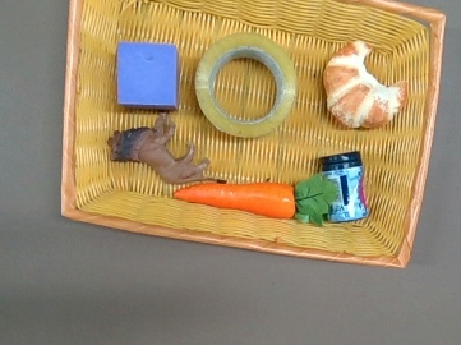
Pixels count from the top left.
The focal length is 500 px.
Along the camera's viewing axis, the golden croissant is 552 millimeters out.
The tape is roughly 108 millimeters across.
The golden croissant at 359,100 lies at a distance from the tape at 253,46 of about 130 millimeters.
